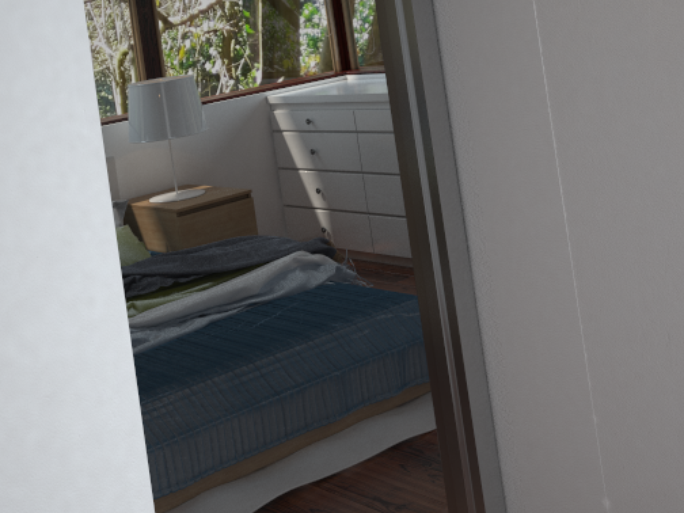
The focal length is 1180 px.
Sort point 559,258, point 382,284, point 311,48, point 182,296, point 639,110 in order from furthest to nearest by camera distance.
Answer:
point 311,48 > point 382,284 > point 182,296 > point 559,258 > point 639,110

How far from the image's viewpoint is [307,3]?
6.94m

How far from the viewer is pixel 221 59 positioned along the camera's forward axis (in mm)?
6607

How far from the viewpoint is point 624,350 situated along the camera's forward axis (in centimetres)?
188

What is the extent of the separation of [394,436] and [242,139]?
296 centimetres

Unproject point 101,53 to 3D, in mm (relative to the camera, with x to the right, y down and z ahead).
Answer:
(-1264, -1039, 6145)

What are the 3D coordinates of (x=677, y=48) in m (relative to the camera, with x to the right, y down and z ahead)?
(0.47, -0.29, 1.65)

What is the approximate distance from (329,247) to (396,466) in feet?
4.36

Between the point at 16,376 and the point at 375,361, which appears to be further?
the point at 375,361

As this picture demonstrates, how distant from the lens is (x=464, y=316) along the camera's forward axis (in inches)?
82.6

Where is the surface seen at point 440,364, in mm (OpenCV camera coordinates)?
(169, 178, 2142)

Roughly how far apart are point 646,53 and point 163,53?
4.96m

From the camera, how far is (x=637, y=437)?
191 centimetres

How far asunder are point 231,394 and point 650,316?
2204mm

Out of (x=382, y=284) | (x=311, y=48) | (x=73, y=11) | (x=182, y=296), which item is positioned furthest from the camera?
(x=311, y=48)

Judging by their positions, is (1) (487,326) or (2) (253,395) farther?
(2) (253,395)

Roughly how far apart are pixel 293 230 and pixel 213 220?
1.04 metres

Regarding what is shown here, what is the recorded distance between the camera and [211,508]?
365 centimetres

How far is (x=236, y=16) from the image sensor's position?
261 inches

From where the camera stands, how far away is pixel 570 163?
6.11ft

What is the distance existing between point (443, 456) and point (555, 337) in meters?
0.35

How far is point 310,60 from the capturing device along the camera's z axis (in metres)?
6.99

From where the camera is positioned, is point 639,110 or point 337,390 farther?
point 337,390
